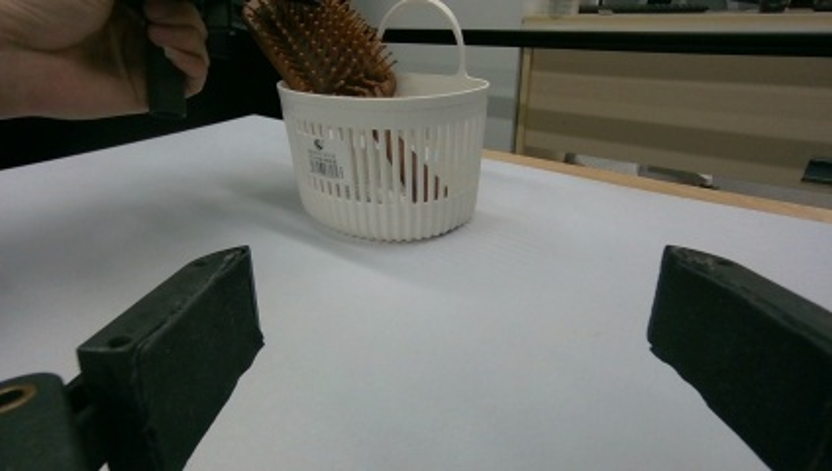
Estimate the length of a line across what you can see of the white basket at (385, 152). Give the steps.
Actual size ≈ 14.0 cm
Opposite edges: (291, 145), (485, 104)
Size in pixels = √((485 - 291)² + (145 - 104)²) = 198 px
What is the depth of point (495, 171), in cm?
44.0
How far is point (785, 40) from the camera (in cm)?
81.6
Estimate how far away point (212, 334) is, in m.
0.074
